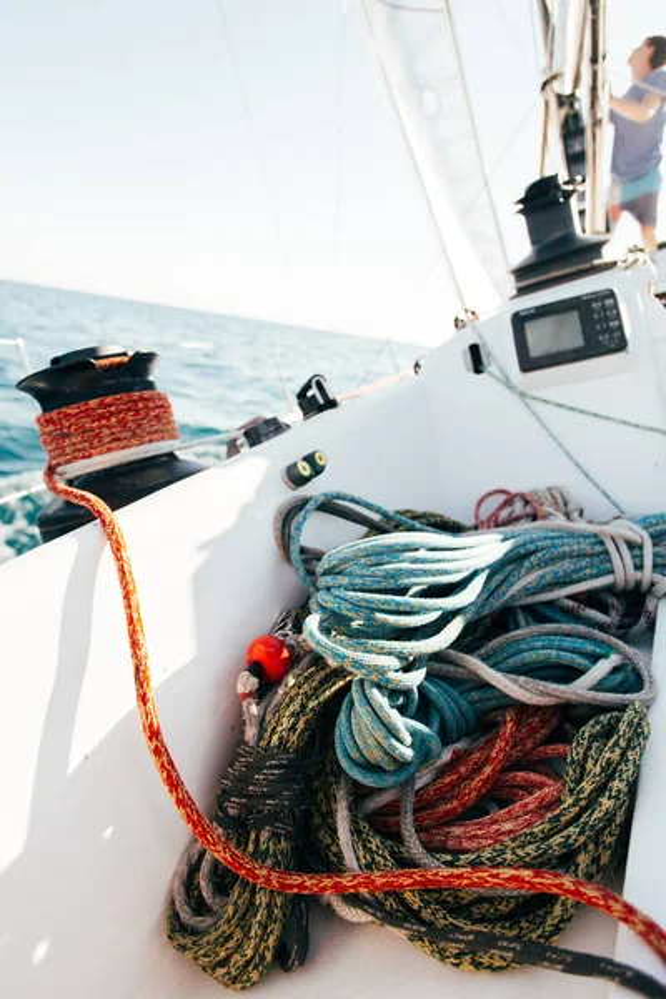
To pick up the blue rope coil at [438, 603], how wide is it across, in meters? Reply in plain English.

The blue rope coil at [438, 603]: about 0.225 metres.

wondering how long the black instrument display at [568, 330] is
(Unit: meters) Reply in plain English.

Best guess, 0.200 metres.

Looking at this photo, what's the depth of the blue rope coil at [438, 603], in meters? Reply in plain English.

About 0.930 metres.

